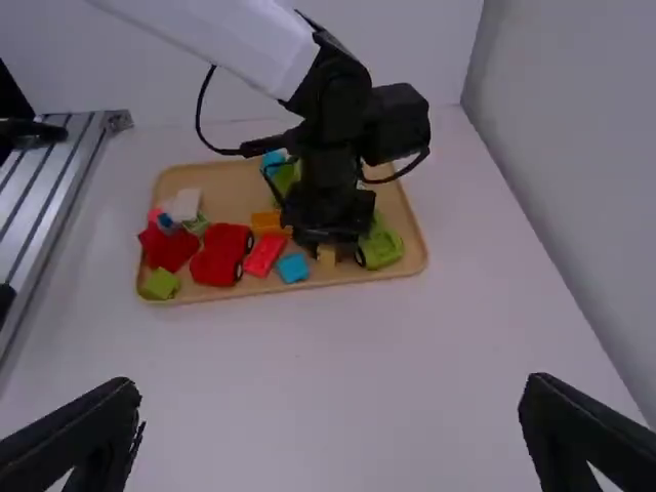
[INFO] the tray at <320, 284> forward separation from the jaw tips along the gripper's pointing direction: 36.8 centimetres
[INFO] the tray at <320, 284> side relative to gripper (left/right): left
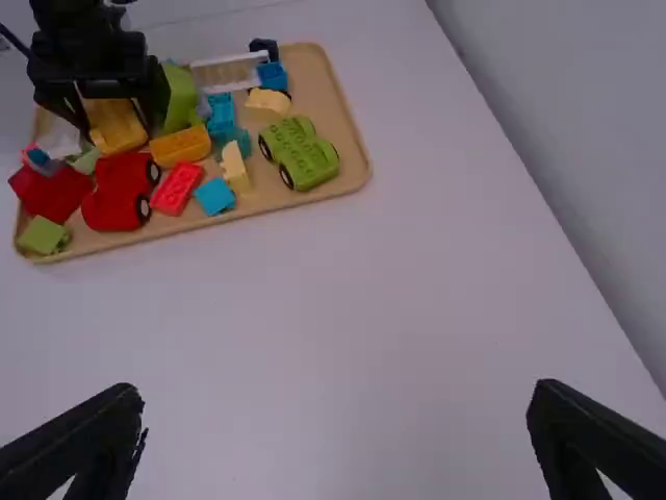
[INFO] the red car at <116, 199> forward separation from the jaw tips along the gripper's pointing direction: 32.5 centimetres
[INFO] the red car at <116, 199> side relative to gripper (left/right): left
